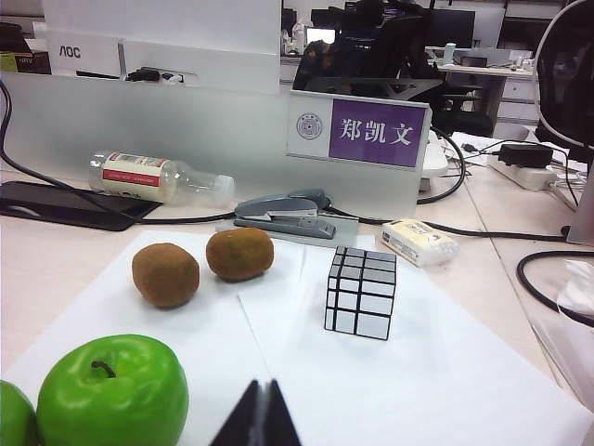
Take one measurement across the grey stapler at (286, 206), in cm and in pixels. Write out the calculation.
Physical size: about 5.1 cm
Opposite edges: (284, 232), (288, 193)
Size in pixels = sqrt((288 - 284)^2 + (232 - 193)^2) = 39 px
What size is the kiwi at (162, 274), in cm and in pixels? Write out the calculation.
Physical size: about 6.0 cm
Opposite edges: (132, 278), (199, 271)
Size in pixels = sqrt((199 - 132)^2 + (278 - 271)^2) = 67 px
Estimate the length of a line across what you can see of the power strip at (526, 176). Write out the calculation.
Physical size: about 12.4 cm
Opposite edges: (492, 168), (552, 182)
Size in pixels = sqrt((552 - 492)^2 + (182 - 168)^2) = 62 px
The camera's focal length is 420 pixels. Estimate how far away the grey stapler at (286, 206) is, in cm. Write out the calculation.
Depth = focal length * physical size / size in pixels = 420 * 5.1 / 39 = 54.9 cm
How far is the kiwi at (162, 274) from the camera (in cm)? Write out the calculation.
Depth = focal length * physical size / size in pixels = 420 * 6.0 / 67 = 37.6 cm
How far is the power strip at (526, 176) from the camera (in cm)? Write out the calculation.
Depth = focal length * physical size / size in pixels = 420 * 12.4 / 62 = 84.0 cm
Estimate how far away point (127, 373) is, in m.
0.237
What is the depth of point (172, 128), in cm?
62.8
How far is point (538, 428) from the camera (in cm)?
29.7
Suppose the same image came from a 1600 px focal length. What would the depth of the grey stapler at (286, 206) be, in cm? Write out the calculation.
Depth = focal length * physical size / size in pixels = 1600 * 5.1 / 39 = 209.2 cm
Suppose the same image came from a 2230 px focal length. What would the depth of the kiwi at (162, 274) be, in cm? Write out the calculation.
Depth = focal length * physical size / size in pixels = 2230 * 6.0 / 67 = 199.7 cm
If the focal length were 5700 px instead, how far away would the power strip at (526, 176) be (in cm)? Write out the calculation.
Depth = focal length * physical size / size in pixels = 5700 * 12.4 / 62 = 1140.0 cm
